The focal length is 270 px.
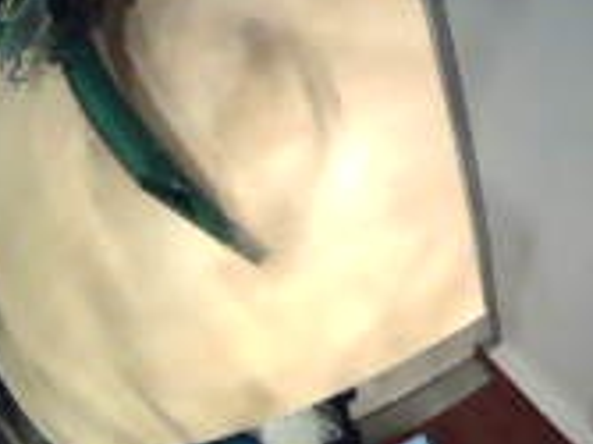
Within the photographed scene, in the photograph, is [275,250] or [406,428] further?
[406,428]

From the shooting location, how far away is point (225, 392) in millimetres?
329

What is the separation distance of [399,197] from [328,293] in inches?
4.96

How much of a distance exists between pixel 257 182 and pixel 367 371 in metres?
0.274

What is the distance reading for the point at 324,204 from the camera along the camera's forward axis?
0.254m

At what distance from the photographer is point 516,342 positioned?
962 mm

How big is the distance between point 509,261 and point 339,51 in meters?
1.051

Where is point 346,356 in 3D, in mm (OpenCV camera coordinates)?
(51, 169, 316)

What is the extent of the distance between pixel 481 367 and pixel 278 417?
1500 millimetres

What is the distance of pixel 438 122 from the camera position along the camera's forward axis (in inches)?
8.90

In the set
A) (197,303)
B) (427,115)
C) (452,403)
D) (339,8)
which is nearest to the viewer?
(339,8)

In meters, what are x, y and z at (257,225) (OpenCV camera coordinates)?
(-0.036, 0.003, 0.260)

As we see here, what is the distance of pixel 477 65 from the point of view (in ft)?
2.004

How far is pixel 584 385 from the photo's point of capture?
501 mm

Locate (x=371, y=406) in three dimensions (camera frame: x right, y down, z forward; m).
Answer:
(0.327, 1.064, 1.322)

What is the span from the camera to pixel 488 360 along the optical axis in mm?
1128

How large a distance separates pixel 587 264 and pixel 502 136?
482 millimetres

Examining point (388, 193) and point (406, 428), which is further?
point (406, 428)

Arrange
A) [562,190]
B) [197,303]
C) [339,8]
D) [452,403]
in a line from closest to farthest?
[339,8]
[197,303]
[562,190]
[452,403]

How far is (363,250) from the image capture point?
0.883 ft

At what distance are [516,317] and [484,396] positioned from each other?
553 millimetres

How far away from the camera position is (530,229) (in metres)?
0.624

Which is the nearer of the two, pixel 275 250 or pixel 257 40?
pixel 257 40
